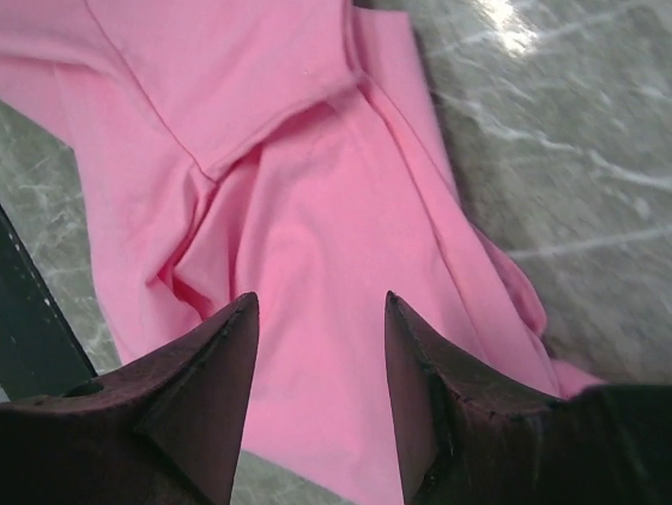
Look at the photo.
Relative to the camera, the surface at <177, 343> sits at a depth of 10 centimetres.
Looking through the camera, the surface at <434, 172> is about 21 centimetres away.
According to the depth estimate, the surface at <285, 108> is 22 centimetres from the camera.
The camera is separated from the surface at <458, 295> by 21 centimetres.
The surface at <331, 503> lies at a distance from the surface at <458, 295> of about 19 centimetres.
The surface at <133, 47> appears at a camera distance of 25 centimetres.
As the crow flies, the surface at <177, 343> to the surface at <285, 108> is 14 centimetres.
